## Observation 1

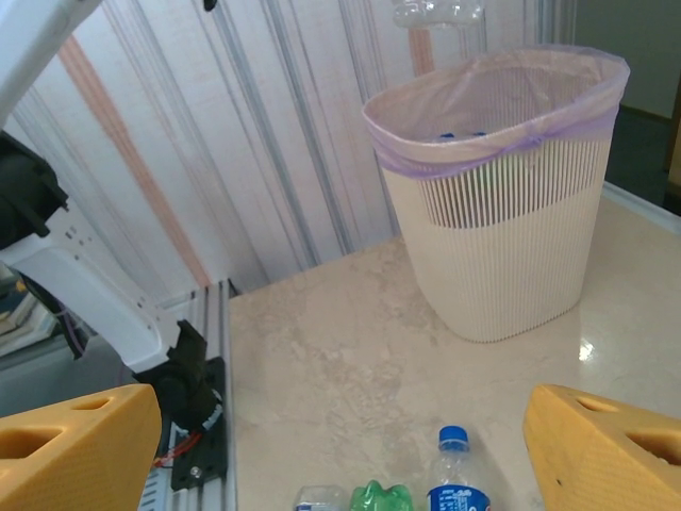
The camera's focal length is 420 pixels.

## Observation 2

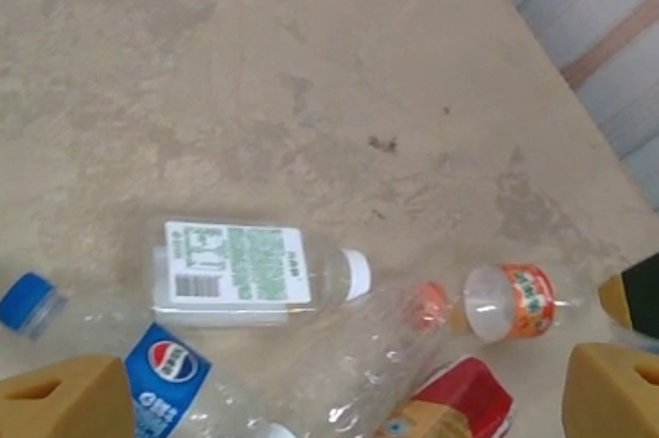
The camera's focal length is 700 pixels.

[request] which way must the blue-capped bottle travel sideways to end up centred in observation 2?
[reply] Right
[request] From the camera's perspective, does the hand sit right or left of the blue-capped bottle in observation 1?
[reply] Left
